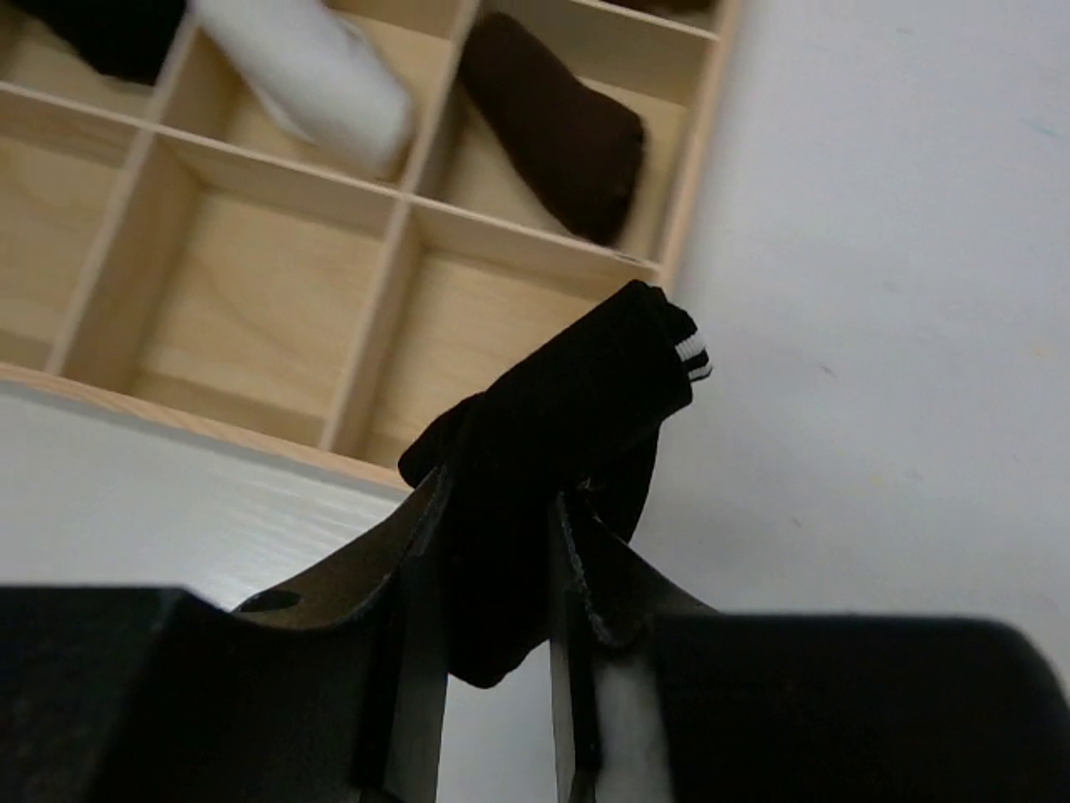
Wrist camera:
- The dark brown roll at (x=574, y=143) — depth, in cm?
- about 27.3 cm
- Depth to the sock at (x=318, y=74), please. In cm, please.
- about 27.0 cm
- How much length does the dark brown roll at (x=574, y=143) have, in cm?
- about 9.3 cm
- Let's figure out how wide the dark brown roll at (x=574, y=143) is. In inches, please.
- about 1.7 in
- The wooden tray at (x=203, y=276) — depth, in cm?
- about 30.0 cm
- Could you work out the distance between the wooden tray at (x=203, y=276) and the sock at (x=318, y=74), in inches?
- about 4.1 in
